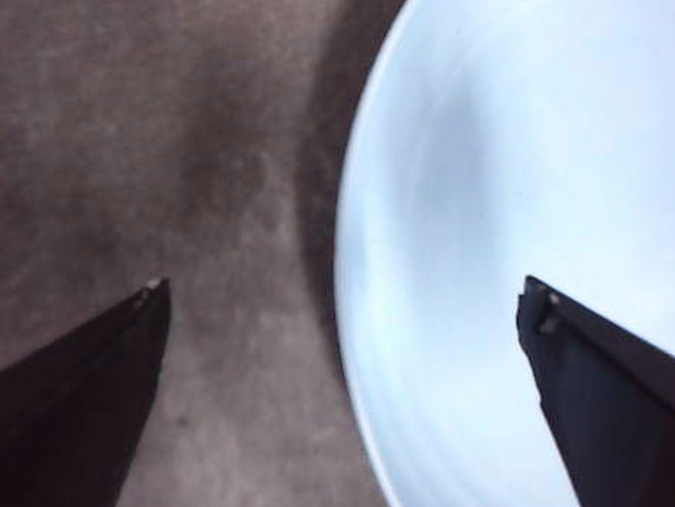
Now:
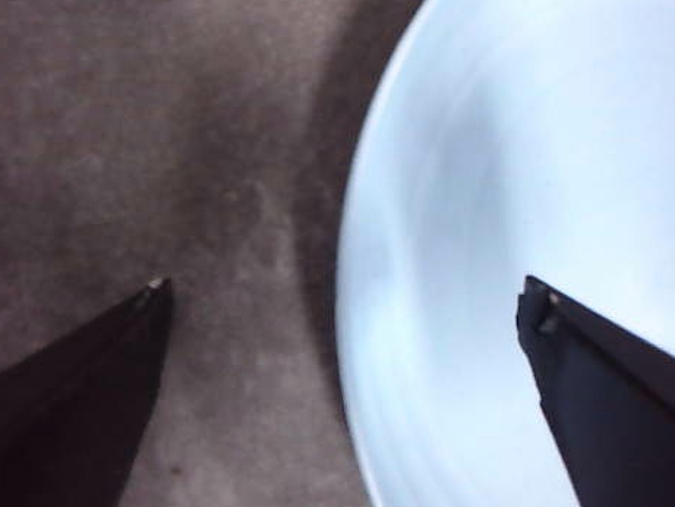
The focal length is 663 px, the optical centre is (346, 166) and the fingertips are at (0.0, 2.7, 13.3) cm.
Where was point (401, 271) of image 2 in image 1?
[394, 246]
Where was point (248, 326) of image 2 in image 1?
[251, 286]
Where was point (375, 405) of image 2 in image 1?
[373, 373]
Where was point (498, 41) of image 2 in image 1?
[490, 22]
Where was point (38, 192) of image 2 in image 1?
[55, 155]
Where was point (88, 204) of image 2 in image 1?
[102, 167]
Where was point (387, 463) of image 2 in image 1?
[385, 428]
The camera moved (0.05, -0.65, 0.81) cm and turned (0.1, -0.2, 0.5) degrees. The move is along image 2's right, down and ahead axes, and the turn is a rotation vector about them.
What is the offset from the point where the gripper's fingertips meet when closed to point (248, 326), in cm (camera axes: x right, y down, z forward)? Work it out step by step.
In image 1: (251, 286)
Lens distortion: small
Without the rotation = (251, 286) rotated by (-0.1, 0.2, -0.5) degrees = (254, 288)
Parallax in y = 288 - 326 = -38 px
Pixels from centre = 288 - 166 = 122 px
Depth = (focal length * move down - pixels from centre * move ahead) / parallax = (663 * (-0.65) - 122 * 0.81) / (-38) = (-430.95 - 98.82) / (-38) = -529.77 / (-38) = 13.9 cm
Right of the camera = (x - centre x) * depth / focal length = (248 - 346) * 13.9 / 663 = -2.1 cm
Down from the camera = (y - centre y) * depth / focal length = (326 - 166) * 13.9 / 663 = 3.4 cm
From the fingertips = (right, down, depth) - fingertips = (-2.1, 3.4, 13.9) - (0.0, 2.7, 13.3) = (-2.1, 0.7, 0.6) cm
Between the fingers? maybe
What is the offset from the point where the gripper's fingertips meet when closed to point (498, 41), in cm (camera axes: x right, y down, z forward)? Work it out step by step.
In image 1: (490, 22)
Lens distortion: small
Without the rotation = (490, 22) rotated by (-0.1, 0.2, -0.5) degrees = (491, 22)
Parallax in y = 22 - 41 = -19 px
Pixels from centre = 22 - 166 = -144 px
Depth = (focal length * move down - pixels from centre * move ahead) / parallax = (663 * (-0.65) - (-144) * 0.81) / (-19) = (-430.95 - (-116.64)) / (-19) = -314.31 / (-19) = 16.5 cm
Right of the camera = (x - centre x) * depth / focal length = (498 - 346) * 16.5 / 663 = 3.8 cm
Down from the camera = (y - centre y) * depth / focal length = (41 - 166) * 16.5 / 663 = -3.1 cm
From the fingertips = (right, down, depth) - fingertips = (3.8, -3.1, 16.5) - (0.0, 2.7, 13.3) = (3.8, -5.8, 3.2) cm
Between the fingers? no
